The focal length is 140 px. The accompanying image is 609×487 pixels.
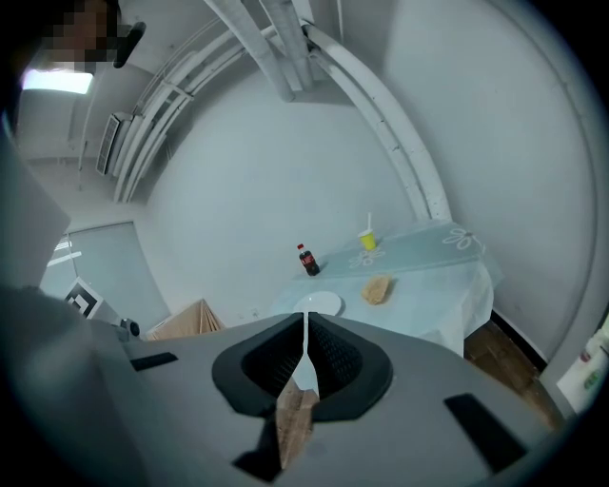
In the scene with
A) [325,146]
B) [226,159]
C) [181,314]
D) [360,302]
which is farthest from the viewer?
[181,314]

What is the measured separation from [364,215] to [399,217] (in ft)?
0.87

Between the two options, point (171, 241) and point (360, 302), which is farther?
point (171, 241)

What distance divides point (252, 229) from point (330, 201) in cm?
72.2

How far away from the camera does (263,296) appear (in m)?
1.41

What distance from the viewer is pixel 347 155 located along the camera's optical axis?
952 millimetres

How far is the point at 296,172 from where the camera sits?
3.491 ft

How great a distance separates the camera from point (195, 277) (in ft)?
5.26

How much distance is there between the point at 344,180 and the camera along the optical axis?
100.0cm

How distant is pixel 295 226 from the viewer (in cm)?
116.7

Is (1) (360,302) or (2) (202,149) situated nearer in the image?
(1) (360,302)

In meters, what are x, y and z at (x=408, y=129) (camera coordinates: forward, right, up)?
(0.422, 0.422, 0.470)

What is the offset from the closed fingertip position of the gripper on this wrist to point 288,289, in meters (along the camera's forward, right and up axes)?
(0.552, -0.071, -0.158)

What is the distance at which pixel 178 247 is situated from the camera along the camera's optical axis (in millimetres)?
1569

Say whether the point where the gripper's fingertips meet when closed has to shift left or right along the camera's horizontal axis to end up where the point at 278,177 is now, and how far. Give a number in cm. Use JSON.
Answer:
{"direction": "left", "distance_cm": 21.4}

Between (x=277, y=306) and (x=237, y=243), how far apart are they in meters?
0.99

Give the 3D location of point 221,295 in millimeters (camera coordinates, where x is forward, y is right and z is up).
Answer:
(1560, -1022, -617)

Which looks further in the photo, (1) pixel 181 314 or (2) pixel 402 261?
(1) pixel 181 314

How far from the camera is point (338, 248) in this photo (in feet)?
3.00

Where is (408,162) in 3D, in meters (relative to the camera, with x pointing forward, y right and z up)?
(0.546, 0.490, 0.393)

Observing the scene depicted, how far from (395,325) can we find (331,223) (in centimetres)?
93.4

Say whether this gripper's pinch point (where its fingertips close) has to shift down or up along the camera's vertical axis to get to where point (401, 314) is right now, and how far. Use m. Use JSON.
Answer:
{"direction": "down", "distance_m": 0.078}

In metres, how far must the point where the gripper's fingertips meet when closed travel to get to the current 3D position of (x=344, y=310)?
0.27

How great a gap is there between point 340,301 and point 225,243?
1.37 metres

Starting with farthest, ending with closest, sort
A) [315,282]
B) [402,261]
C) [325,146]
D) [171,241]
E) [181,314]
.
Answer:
[171,241] > [181,314] > [325,146] > [315,282] > [402,261]

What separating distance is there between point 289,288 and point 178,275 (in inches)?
82.68

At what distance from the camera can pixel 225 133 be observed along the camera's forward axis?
109.6cm
